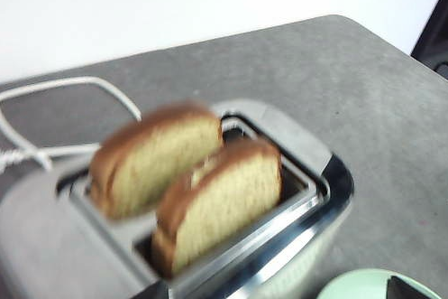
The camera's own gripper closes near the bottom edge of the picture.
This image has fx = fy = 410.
What's the camera's distance to the toaster? I need it in centimeters. A rough figure will do. Answer in JSON.

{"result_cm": 23}

Where is the bread at (141, 159) left-right relative to the gripper fingers, and how far? I need it in centimeters. A rough figure will do. Answer in JSON. Count right as positive.

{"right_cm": -9}

How big is the sideways gap from the hand to the toaster, and which way? I need it in centimeters. A rough figure will do. Answer in JSON. Count right as positive.

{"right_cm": -12}

Along the gripper's pointing direction, would the bread at (141, 159) lie beyond a 7.2 cm advance? Answer in JSON.

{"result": true}

